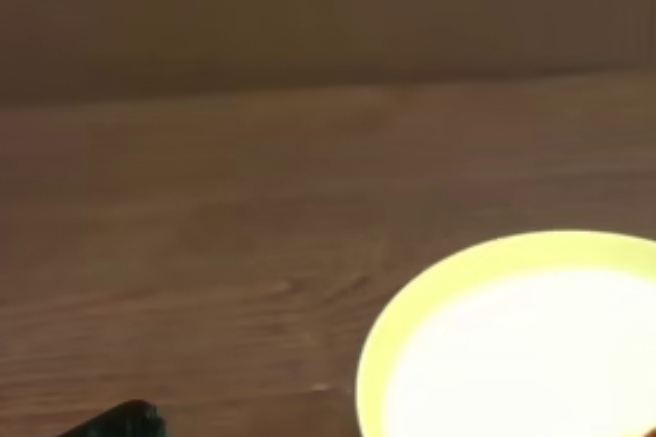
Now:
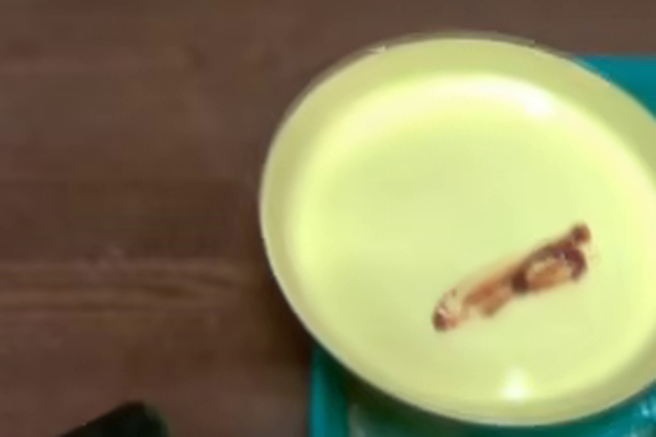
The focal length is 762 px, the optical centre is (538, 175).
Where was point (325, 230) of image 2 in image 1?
[424, 422]
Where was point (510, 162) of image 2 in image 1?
[611, 345]
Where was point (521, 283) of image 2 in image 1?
out of view
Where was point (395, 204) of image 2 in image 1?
[495, 394]
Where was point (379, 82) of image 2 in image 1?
[472, 278]
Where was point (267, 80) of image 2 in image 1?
[363, 297]
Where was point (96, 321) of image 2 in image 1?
out of view
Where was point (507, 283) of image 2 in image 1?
out of view
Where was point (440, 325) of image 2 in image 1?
out of view
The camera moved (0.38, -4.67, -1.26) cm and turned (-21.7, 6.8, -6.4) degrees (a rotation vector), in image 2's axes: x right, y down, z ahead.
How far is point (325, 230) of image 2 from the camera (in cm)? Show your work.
Match in image 1: (424, 422)
Lens distortion: small
With the camera's turn undone = (424, 422) rotated by (21.7, -6.8, 6.4) degrees = (325, 109)
Disparity in y = 109 - 230 = -121 px
Pixels from centre = 109 - 175 = -66 px
Depth = (focal length × move down - pixels from centre × move ahead) / disparity = (762 × (-4.67) - (-66) × (-1.26)) / (-121) = (-3558.54 - 83.16) / (-121) = -3641.7 / (-121) = 30.1 cm
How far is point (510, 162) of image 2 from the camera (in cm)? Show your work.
Match in image 1: (611, 345)
Lens distortion: small
With the camera's turn undone = (611, 345) rotated by (21.7, -6.8, 6.4) degrees = (516, 55)
Disparity in y = 55 - 162 = -107 px
Pixels from centre = 55 - 175 = -120 px
Depth = (focal length × move down - pixels from centre × move ahead) / disparity = (762 × (-4.67) - (-120) × (-1.26)) / (-107) = (-3558.54 - 151.2) / (-107) = -3709.74 / (-107) = 34.7 cm
